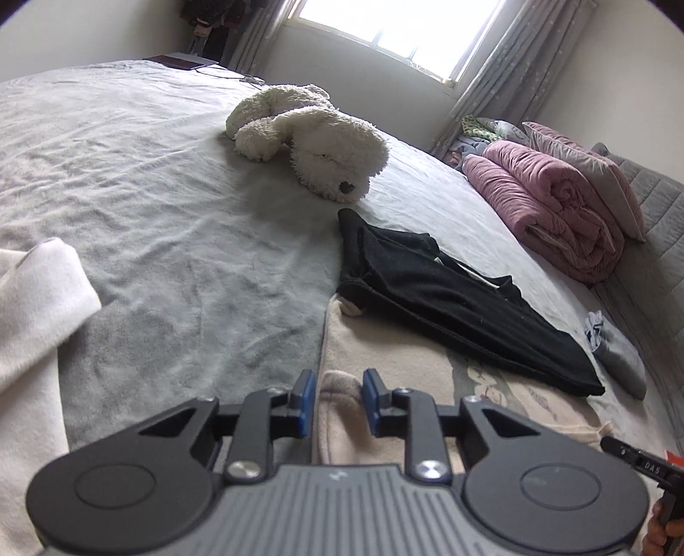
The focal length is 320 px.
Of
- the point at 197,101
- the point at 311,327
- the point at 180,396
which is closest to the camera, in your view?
the point at 180,396

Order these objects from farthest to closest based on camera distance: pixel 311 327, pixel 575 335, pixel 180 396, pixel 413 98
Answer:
1. pixel 413 98
2. pixel 575 335
3. pixel 311 327
4. pixel 180 396

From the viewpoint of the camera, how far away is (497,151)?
3.504 feet

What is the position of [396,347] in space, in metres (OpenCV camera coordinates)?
(0.044, 0.033, 0.229)

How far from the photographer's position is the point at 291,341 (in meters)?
0.20

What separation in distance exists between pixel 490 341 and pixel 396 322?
4.43 inches

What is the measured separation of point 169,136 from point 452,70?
247.5 centimetres

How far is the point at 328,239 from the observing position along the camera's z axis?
31.5 cm

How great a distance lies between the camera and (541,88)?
1667mm

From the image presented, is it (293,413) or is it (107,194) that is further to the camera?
(107,194)

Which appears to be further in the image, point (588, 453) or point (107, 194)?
point (107, 194)

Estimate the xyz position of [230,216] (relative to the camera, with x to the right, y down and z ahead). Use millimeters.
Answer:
(-95, -76, 268)

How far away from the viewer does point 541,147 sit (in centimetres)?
100.2

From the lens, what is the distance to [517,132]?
1.43 metres

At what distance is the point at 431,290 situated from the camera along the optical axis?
0.30 m

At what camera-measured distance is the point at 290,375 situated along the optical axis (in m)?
0.18

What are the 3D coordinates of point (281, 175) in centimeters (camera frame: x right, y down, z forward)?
(-7.1, -16.1, 38.2)

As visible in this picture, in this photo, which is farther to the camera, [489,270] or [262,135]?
[489,270]

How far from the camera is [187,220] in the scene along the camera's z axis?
0.24m

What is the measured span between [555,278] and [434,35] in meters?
2.28

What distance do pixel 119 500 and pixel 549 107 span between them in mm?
2835

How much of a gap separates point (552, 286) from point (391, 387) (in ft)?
2.17

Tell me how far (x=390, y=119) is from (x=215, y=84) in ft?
5.47
